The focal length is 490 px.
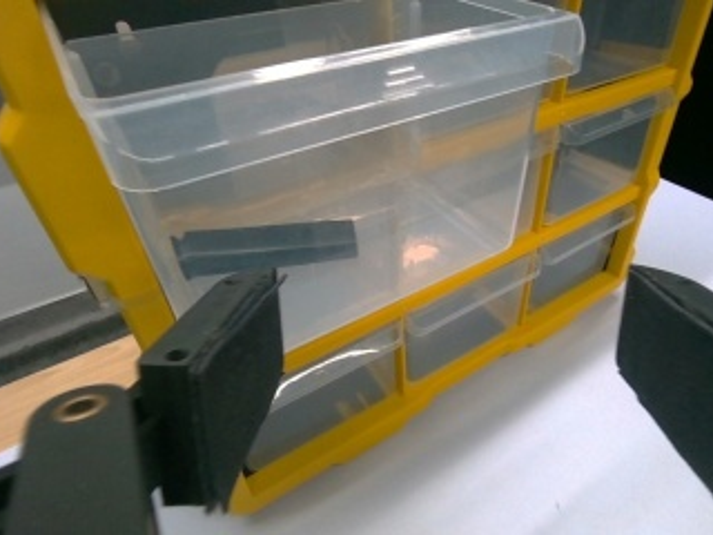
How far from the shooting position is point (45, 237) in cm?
130.6

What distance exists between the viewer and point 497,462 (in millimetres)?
331

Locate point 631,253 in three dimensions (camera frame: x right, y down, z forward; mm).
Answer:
(253, -13, 422)

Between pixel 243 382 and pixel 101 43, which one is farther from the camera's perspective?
pixel 101 43

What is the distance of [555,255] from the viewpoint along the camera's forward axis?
35.4cm

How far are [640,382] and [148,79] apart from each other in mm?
151

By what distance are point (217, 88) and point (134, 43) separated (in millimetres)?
74

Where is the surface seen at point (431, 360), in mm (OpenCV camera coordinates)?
(56, 68, 354)

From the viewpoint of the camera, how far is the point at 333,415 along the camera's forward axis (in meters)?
0.330

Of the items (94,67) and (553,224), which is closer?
(94,67)

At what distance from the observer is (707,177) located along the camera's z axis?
1071 mm

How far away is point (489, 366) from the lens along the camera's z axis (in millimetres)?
398

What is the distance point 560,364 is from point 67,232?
0.359 meters

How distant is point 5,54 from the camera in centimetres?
14.1

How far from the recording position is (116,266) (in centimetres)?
18.6

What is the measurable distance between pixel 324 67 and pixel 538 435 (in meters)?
0.329

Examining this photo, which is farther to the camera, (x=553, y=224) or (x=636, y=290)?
(x=553, y=224)
